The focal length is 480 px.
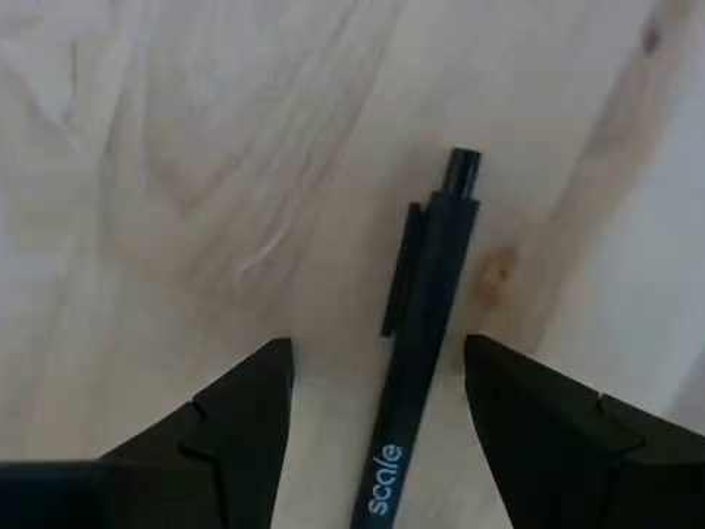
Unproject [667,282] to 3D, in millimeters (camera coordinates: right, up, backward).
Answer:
(69, -4, -106)

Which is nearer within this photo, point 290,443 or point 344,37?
point 344,37

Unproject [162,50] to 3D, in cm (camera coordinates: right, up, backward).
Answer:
(-3.7, 4.1, -9.0)

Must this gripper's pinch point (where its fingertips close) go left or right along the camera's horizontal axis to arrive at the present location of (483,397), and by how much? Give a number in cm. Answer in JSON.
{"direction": "right", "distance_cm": 2.1}

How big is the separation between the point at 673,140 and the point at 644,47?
0.77 inches

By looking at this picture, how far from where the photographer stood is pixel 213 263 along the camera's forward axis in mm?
100

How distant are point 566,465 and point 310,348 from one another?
0.056m

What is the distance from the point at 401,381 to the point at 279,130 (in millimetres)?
59

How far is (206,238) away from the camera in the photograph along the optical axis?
0.325 feet

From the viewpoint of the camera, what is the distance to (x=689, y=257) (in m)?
0.105

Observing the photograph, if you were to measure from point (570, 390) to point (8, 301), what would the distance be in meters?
0.113

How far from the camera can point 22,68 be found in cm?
8.9

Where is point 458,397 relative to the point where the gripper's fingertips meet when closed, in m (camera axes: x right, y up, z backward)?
(0.020, -0.011, -0.001)

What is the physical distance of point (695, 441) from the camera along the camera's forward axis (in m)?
0.061

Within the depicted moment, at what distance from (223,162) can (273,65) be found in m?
0.021

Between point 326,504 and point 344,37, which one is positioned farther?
point 326,504

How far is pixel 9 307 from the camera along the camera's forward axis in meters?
0.100

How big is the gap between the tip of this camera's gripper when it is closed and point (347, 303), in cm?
1.4

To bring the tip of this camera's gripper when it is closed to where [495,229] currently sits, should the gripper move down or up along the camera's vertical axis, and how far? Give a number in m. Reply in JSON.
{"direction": "up", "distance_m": 0.027}

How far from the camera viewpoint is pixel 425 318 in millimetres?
100

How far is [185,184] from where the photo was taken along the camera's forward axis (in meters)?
0.096

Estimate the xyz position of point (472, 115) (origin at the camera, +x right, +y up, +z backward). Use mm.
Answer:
(24, 30, -96)

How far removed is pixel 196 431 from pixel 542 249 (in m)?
0.078

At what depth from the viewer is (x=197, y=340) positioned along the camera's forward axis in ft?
0.341
